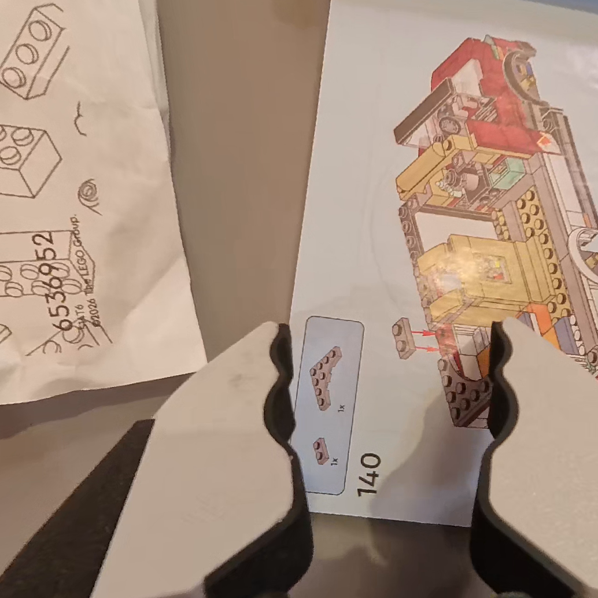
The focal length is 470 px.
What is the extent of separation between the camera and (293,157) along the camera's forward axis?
6.46 inches

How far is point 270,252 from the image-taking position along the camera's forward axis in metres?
0.159

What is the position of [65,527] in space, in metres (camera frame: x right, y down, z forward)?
(-0.033, 0.035, 0.075)

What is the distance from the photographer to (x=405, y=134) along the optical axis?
15.7 centimetres

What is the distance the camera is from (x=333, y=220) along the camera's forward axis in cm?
15.5

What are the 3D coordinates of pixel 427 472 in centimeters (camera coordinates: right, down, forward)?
(4.1, 5.5, 13.5)

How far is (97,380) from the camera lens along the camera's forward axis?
13.6cm

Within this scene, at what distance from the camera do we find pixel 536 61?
155 millimetres

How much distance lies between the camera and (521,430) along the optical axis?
0.077m

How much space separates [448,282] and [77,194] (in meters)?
0.104

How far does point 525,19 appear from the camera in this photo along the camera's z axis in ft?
0.518

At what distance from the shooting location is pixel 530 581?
0.187 ft

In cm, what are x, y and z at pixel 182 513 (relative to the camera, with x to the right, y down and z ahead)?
(-1.7, 3.4, 7.3)
